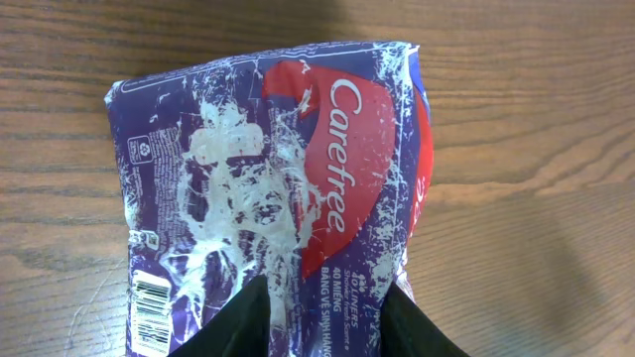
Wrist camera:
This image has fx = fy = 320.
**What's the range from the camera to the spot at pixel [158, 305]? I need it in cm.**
Somewhere near 12.1 cm.

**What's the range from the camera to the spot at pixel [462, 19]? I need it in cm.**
Somewhere near 23.2 cm.

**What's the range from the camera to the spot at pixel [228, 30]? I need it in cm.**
Somewhere near 17.0 cm.

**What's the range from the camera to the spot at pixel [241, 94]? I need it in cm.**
Somewhere near 9.8 cm.

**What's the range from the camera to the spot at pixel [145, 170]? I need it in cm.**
Somewhere near 11.9 cm.

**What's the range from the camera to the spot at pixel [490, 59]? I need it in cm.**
Somewhere near 24.5 cm.

